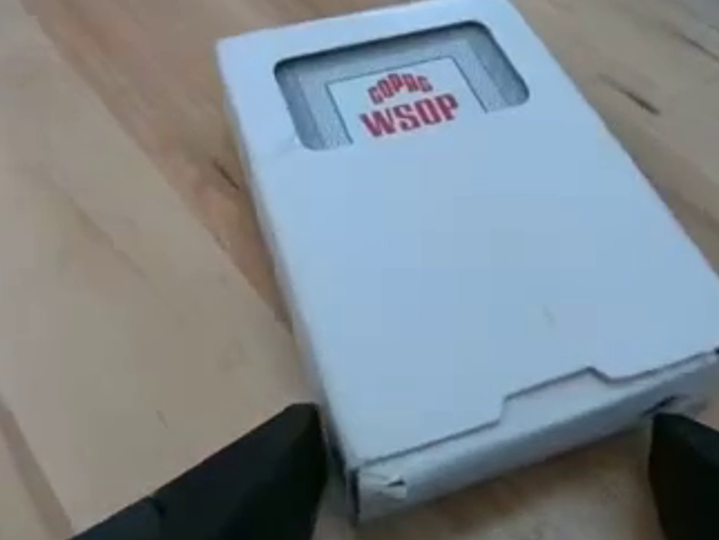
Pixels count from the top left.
- The label at (x=396, y=101) is the target. How far do I shift sideways and vertically to align? [centimetres]
= left 1.4 / up 4.6
- How far forward of the tool tip is the label at (x=396, y=101), along the tool axis? [centimetres] Just the number.
= 3.2
